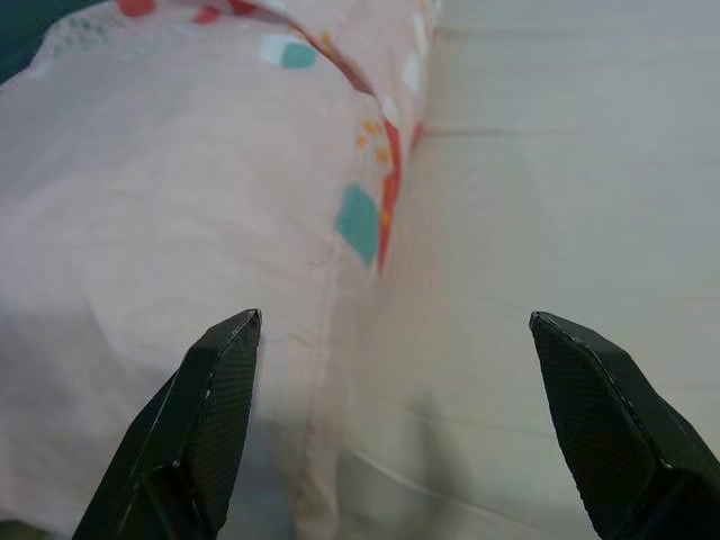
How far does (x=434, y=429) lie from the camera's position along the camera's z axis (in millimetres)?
213

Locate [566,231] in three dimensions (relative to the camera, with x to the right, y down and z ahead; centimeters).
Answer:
(12.2, -2.0, 26.5)

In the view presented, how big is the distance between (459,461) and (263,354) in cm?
11.9

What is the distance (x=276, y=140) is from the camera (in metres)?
0.201

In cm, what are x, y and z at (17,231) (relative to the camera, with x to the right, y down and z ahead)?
(-11.2, -1.1, 15.2)

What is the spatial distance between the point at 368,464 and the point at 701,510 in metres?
0.170

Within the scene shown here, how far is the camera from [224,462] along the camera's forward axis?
83 millimetres

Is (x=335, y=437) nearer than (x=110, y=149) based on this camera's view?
Yes

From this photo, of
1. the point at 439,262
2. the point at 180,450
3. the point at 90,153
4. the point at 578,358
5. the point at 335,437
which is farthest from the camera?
the point at 439,262

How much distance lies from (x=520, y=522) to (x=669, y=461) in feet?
0.471

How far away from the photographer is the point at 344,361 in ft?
0.518

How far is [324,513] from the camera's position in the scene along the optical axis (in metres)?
0.133

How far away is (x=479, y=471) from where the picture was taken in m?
0.197

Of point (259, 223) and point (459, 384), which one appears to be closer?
point (259, 223)

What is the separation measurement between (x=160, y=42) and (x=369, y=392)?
0.855 feet

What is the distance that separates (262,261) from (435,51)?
37.8 cm

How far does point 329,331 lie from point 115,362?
0.063 m

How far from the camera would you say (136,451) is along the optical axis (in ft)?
0.227

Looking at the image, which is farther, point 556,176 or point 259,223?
point 556,176

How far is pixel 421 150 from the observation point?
35.5 cm

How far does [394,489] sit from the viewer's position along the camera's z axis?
0.702ft

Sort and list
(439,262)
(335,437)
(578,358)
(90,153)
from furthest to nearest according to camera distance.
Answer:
(439,262) > (90,153) > (335,437) > (578,358)

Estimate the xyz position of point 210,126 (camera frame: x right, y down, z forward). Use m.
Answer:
(-0.064, -0.061, 0.200)
